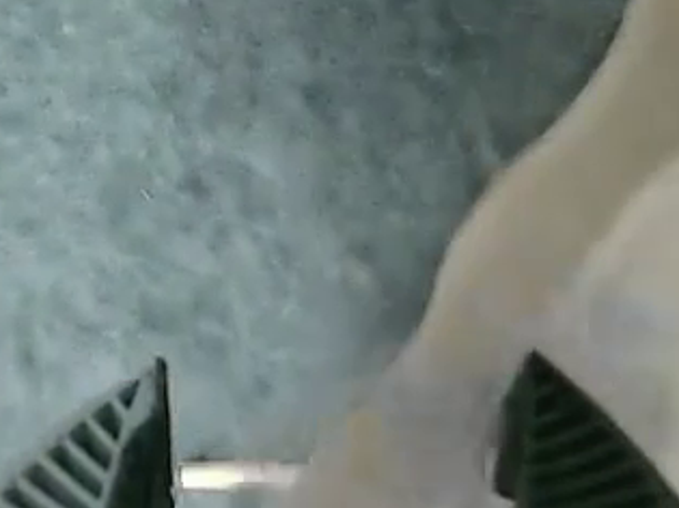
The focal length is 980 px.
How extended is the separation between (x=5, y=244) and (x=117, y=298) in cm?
2.4

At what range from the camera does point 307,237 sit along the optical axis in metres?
0.187

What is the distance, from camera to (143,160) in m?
0.182

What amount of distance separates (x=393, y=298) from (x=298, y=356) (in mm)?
22

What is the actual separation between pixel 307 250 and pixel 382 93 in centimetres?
3.3

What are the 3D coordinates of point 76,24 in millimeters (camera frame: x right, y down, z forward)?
(-48, -42, 178)

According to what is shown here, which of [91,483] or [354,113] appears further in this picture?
[354,113]

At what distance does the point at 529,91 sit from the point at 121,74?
2.96 inches

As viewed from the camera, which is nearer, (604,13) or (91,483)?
(91,483)

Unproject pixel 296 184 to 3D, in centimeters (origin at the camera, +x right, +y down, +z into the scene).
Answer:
(-0.8, -1.3, 18.4)

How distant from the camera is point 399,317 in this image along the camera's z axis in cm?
19.4

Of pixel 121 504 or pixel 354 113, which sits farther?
pixel 354 113

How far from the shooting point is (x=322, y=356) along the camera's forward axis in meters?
0.195

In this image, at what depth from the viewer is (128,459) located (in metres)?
0.110

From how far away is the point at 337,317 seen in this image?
192 millimetres

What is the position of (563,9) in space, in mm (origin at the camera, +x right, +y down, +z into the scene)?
(40, -44, 183)

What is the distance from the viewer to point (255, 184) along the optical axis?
0.602 feet

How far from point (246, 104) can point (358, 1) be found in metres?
0.028

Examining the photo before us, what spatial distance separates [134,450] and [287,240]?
0.080m

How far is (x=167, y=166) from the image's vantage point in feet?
0.597

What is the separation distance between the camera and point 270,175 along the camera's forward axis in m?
0.183
